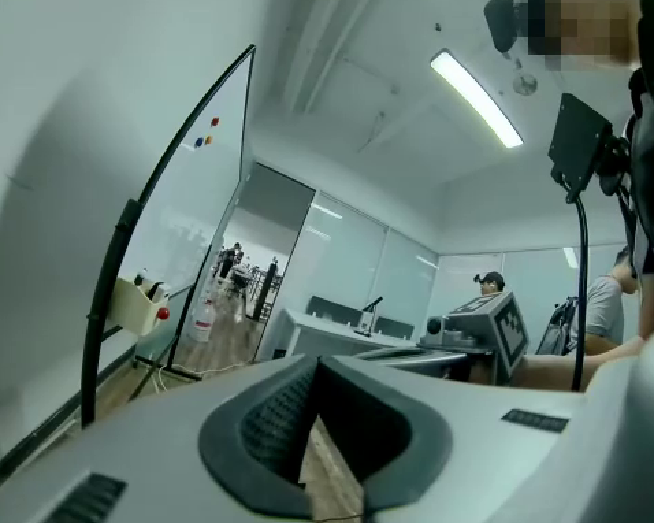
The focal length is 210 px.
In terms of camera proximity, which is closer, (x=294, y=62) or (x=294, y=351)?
(x=294, y=62)

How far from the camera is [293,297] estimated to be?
8.161ft

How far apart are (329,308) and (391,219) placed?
5.204 feet

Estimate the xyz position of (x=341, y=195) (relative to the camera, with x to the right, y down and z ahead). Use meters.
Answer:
(0.197, -0.893, 2.687)

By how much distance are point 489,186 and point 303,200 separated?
2.958 meters

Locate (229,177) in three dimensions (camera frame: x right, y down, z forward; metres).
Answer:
(-0.554, -0.476, 1.046)

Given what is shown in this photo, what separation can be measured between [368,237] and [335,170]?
1035 millimetres

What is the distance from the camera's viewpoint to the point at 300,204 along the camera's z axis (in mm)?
2704

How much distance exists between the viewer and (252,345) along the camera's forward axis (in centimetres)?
268.5

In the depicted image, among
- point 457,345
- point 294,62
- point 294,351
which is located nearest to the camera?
point 457,345

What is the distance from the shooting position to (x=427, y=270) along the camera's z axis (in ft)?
10.609

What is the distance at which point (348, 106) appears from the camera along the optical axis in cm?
234.1

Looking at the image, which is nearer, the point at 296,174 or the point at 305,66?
the point at 305,66

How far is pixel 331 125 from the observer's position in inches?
104.04

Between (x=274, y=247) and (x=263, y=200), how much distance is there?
2.174ft

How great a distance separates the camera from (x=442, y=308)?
3005 millimetres

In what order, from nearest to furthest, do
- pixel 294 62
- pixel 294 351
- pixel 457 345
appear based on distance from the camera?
pixel 457 345 → pixel 294 62 → pixel 294 351

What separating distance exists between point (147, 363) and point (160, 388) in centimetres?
28.2

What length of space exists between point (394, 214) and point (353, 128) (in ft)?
4.674

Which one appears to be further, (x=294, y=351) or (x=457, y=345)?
(x=294, y=351)

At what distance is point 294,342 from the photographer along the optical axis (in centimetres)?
191.5

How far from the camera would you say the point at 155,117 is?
65.6 centimetres

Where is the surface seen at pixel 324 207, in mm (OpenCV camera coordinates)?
(-25, -707, 2634)
